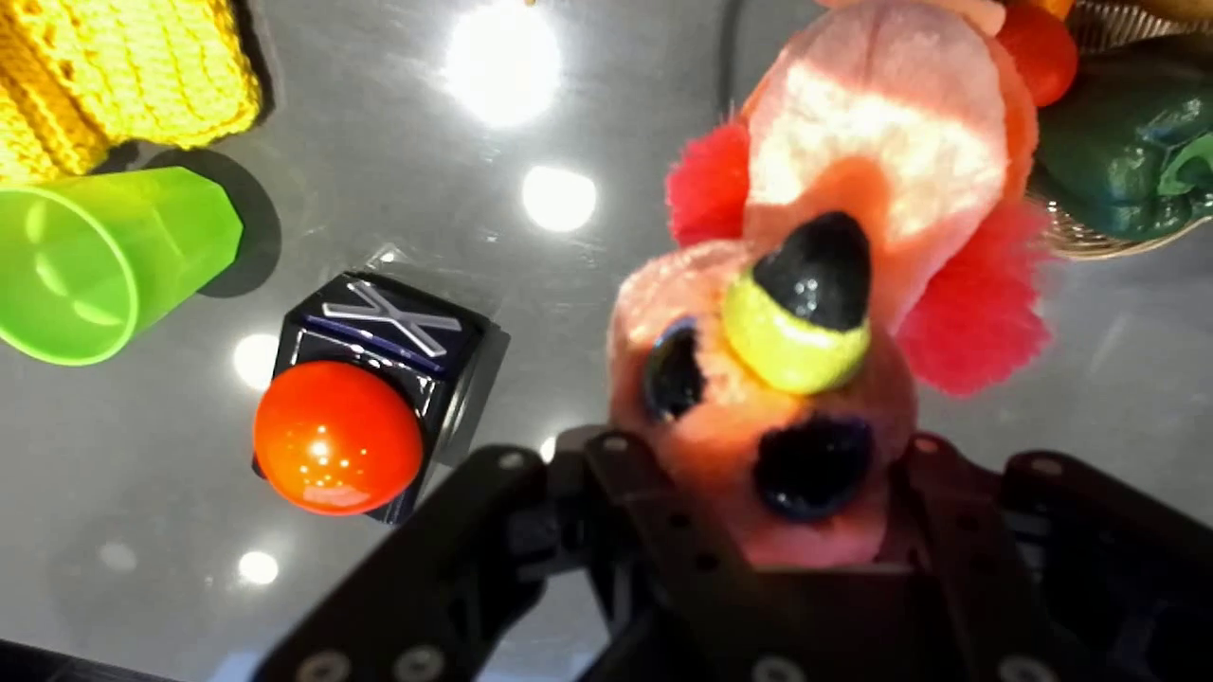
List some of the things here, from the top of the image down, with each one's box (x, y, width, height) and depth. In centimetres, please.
1. yellow knitted cloth: [0, 0, 261, 183], 37.5 cm
2. red tomato: [997, 2, 81, 105], 28.3 cm
3. green bell pepper: [1033, 35, 180, 206], 27.4 cm
4. green plastic cup: [0, 168, 243, 198], 37.9 cm
5. red dome push button: [252, 272, 257, 253], 36.4 cm
6. red tomato: [253, 362, 170, 153], 35.0 cm

